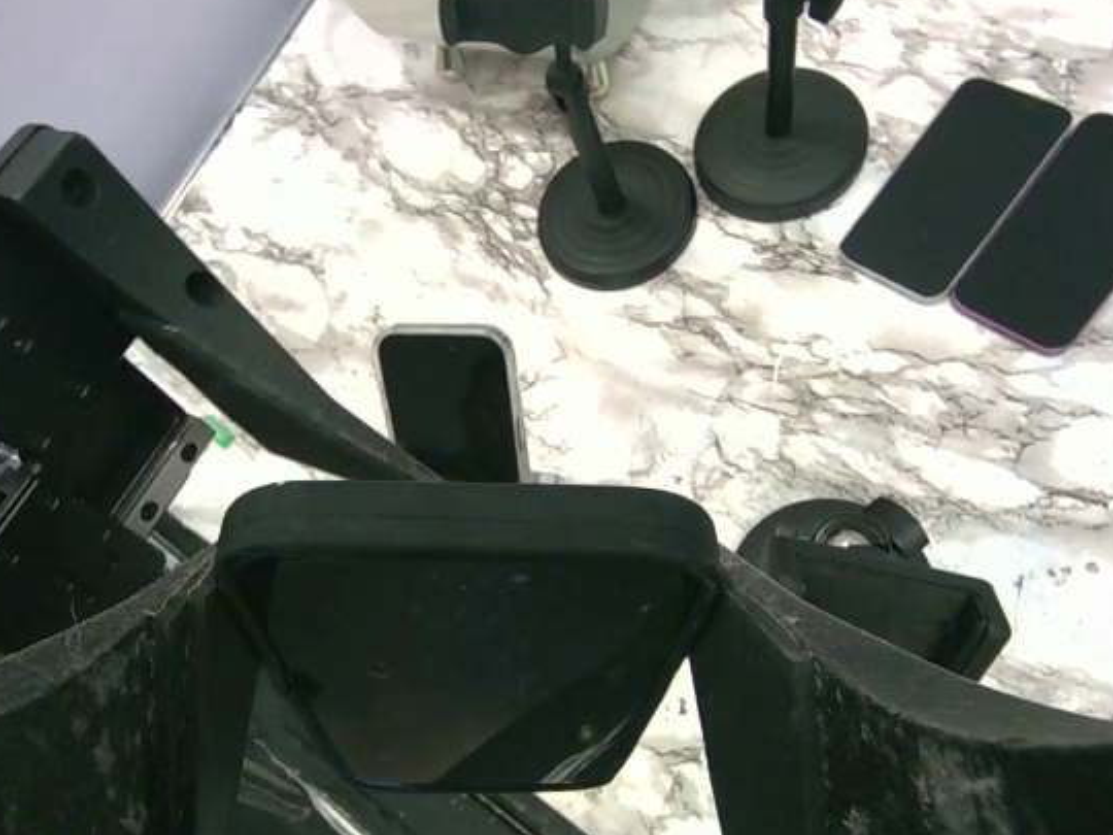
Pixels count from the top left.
In the picture, is moving to the black pole stand at (771, 163) from the centre a move away from or towards the left edge?
away from
Laying a cloth over one half of the frame, left or right, which half leaves the phone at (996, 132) covered?
right
